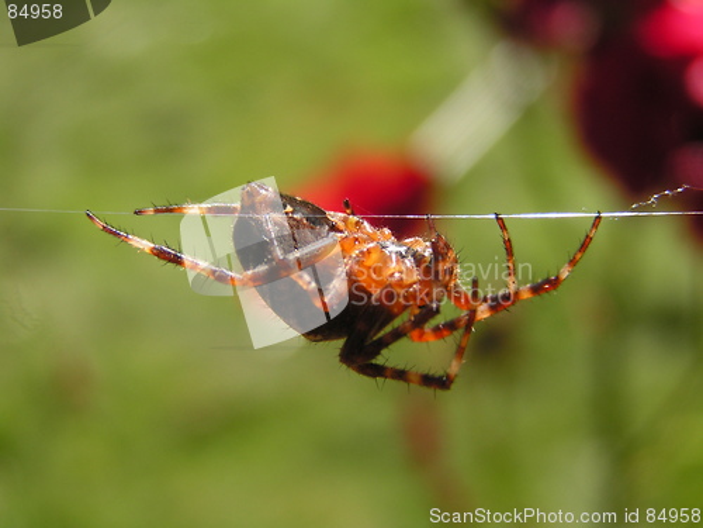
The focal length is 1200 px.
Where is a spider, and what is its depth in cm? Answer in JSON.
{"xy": [360, 276], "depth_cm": 7.8}
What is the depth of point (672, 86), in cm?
8.6
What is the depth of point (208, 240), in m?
0.076
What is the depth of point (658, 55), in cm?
8.7
